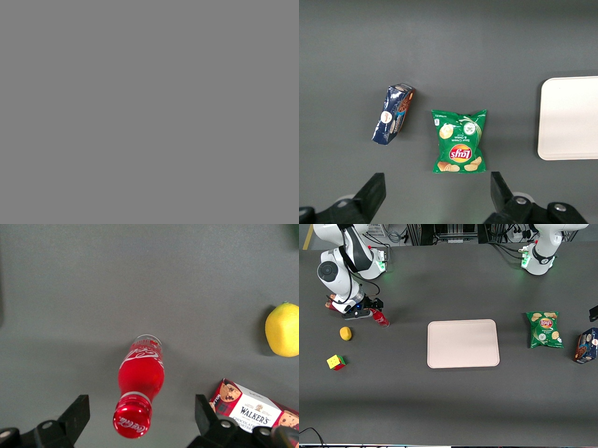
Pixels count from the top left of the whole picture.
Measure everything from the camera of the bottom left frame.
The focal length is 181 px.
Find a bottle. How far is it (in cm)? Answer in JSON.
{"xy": [140, 382], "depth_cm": 17.6}
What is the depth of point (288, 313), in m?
0.26
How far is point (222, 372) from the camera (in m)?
0.32
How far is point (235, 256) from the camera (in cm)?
27.7
